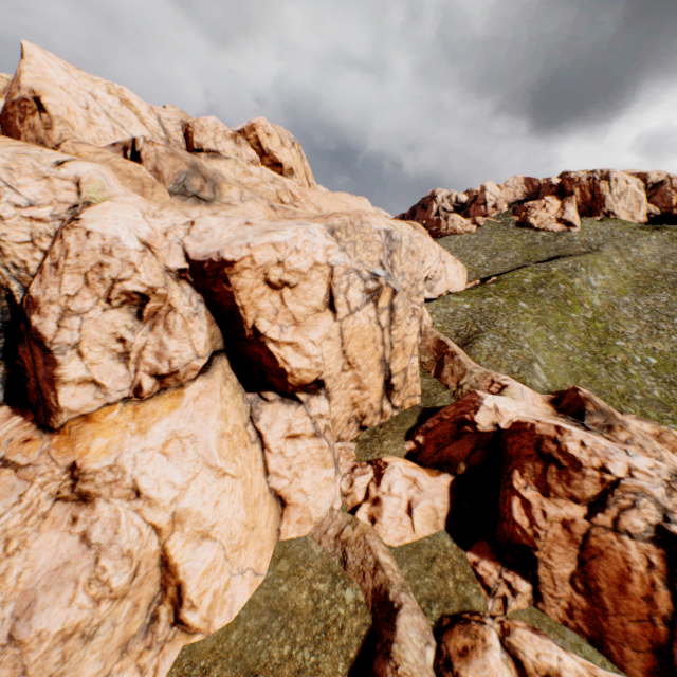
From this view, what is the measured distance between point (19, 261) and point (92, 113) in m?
18.4

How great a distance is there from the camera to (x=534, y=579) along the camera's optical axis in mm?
15648

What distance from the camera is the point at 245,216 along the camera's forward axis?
24969 millimetres

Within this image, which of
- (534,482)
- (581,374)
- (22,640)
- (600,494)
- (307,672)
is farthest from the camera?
(581,374)

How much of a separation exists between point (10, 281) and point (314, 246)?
53.6 ft

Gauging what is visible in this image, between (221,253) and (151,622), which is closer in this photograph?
(151,622)

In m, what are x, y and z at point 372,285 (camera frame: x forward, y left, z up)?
(22.00, -2.23, 3.47)

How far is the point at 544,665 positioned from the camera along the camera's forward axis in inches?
489

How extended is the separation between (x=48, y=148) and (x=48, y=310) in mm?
14825

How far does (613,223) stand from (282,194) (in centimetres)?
7772

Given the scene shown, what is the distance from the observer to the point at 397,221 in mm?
45969

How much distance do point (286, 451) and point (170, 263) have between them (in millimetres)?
12238

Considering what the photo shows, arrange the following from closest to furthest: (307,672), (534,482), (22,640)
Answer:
1. (22,640)
2. (307,672)
3. (534,482)

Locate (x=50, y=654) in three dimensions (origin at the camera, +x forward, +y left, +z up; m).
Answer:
(10.56, 8.99, -9.85)

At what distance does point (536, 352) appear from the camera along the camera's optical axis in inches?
1394

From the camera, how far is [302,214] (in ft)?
92.4

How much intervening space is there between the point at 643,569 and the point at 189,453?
1999 centimetres

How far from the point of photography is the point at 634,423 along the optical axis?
26.1m

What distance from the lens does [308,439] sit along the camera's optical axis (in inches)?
775

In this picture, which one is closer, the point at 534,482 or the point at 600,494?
the point at 600,494

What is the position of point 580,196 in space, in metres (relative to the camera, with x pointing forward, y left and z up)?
(77.19, -55.12, 32.44)

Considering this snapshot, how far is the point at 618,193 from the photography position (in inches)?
2970

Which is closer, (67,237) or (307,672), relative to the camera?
(307,672)
